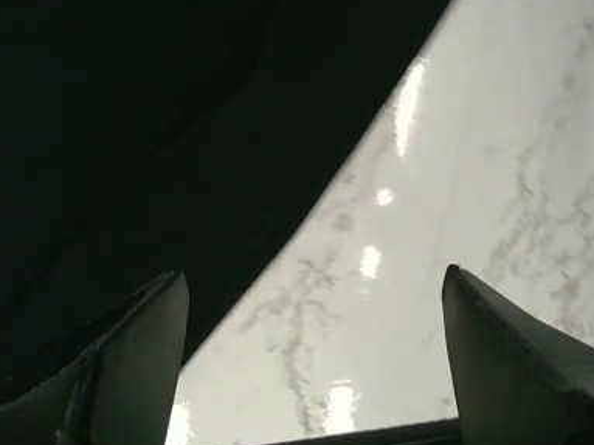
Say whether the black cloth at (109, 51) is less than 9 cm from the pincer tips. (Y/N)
N
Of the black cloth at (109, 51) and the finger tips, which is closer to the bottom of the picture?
the finger tips
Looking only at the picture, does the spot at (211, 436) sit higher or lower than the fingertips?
lower
